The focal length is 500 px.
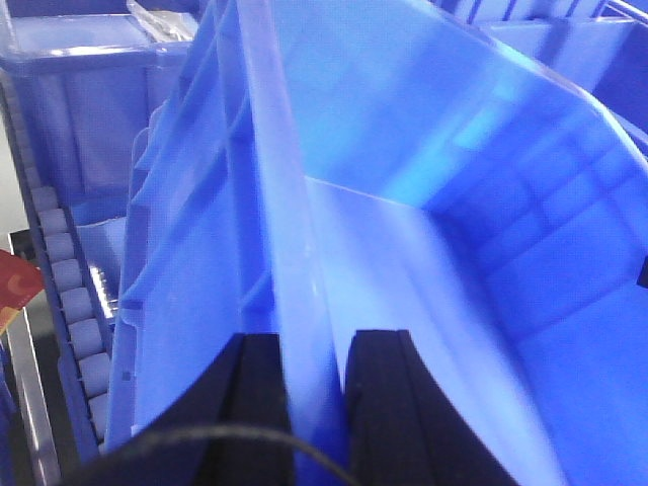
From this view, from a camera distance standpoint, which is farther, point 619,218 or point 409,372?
point 619,218

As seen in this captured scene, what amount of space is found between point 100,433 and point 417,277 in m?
0.26

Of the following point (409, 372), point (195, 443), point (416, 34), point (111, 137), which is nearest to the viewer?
point (195, 443)

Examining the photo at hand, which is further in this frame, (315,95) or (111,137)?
(111,137)

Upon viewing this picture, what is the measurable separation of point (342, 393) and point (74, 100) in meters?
0.43

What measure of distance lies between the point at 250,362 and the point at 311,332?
0.046ft

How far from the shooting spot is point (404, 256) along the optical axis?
396 mm

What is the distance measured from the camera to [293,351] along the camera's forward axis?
0.336 ft

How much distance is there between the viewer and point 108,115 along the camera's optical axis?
47.0 centimetres

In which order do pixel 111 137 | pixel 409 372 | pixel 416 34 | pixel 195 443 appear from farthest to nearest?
pixel 111 137 → pixel 416 34 → pixel 409 372 → pixel 195 443

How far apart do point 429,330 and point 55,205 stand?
15.28 inches

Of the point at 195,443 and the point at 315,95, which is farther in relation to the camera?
the point at 315,95

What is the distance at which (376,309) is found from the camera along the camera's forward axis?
34.2 cm

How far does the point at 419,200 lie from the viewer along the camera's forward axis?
441 millimetres

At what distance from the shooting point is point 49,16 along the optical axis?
718 millimetres

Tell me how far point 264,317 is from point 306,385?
2.2 centimetres

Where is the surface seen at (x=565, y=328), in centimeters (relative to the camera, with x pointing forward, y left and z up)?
(37.6, -18.8, -8.0)

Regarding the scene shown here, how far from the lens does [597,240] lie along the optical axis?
364mm

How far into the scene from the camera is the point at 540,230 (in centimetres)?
40.4

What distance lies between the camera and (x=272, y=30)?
168 mm

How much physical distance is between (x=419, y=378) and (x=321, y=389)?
24 millimetres

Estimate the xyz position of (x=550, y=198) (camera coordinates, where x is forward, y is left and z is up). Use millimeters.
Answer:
(400, -188, 17)

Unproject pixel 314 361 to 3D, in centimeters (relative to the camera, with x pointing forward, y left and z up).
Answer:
(10.7, 0.0, -3.0)
